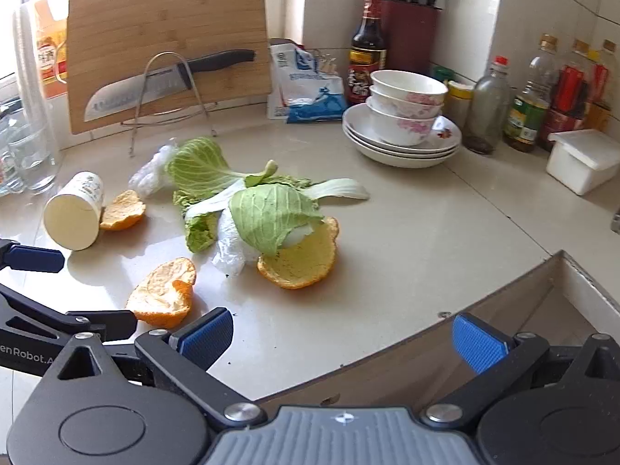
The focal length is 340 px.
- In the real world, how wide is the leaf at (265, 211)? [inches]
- 2.5 inches
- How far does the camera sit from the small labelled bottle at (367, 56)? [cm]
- 56.7 centimeters
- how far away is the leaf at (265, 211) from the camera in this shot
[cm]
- 27.6 centimeters
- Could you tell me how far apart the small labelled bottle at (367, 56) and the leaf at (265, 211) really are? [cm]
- 43.6 centimeters
